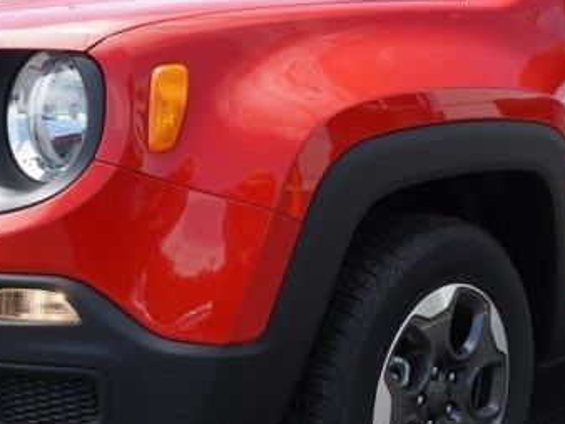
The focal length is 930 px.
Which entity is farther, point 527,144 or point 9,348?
point 527,144

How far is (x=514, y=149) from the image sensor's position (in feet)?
6.75

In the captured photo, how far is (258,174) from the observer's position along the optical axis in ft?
5.25

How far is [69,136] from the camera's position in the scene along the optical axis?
1587 mm

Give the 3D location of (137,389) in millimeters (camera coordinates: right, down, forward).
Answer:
(-242, 298, 1538)

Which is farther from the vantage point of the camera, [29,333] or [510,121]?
[510,121]

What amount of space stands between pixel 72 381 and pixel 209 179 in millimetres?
418

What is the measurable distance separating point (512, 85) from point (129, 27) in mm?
907

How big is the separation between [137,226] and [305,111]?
37cm

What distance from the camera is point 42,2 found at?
2.05 metres

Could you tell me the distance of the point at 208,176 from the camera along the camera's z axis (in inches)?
61.4

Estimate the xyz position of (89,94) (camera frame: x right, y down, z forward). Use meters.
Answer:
(-0.32, -0.20, 1.56)

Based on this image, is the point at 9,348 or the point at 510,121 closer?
the point at 9,348

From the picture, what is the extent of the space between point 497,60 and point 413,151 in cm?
38

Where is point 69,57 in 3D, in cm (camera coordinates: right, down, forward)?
(-37, -26, 160)

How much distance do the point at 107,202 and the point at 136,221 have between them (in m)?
0.05

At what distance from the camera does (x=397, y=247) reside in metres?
1.86

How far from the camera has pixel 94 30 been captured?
5.26 ft

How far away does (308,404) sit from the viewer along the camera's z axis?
1.74m

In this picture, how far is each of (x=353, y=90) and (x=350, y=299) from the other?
0.40 m

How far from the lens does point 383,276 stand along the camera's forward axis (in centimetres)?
181
